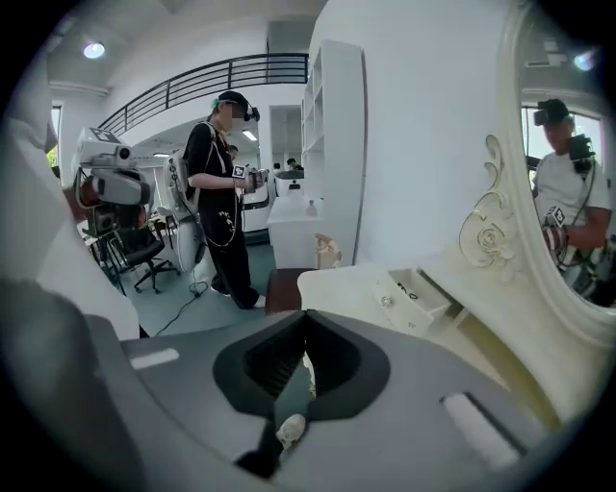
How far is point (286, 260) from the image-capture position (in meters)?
1.105

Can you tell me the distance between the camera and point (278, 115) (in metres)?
2.839

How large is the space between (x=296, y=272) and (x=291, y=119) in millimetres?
4004

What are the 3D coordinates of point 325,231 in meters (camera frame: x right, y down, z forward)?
(0.140, -0.081, 1.036)

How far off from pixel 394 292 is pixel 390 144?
718mm

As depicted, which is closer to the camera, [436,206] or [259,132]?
[436,206]

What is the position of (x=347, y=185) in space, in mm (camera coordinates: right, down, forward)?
(278, -378, 917)

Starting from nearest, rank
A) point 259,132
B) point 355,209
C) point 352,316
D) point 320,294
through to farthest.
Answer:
point 352,316, point 320,294, point 355,209, point 259,132

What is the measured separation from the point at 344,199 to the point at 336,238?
11.73 inches

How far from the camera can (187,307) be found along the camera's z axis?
1.254 meters

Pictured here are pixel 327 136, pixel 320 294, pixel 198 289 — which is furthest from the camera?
pixel 198 289

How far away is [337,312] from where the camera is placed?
33.5 centimetres

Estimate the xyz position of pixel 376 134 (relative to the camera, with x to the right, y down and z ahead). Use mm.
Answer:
(405, -624, 674)

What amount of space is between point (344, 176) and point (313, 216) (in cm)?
35.5

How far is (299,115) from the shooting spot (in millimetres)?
2927

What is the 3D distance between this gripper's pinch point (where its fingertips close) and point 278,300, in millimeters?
822

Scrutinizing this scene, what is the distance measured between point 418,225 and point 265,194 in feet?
7.277

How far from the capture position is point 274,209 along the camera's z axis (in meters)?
1.303

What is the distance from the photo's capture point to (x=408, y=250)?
1.943 ft

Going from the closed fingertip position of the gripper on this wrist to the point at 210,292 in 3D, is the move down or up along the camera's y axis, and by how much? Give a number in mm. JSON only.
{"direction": "down", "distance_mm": 542}

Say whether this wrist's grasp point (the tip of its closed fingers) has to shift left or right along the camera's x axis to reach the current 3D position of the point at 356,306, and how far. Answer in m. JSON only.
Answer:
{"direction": "right", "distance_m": 0.137}

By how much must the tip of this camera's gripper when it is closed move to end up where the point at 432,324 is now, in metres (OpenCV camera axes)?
(0.239, 0.098, 0.089)

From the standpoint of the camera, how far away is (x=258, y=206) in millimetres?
2266

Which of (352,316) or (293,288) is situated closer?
(352,316)

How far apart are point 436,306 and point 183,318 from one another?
6.268 feet

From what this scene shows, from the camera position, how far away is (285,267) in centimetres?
113.2

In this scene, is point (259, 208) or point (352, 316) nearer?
point (352, 316)
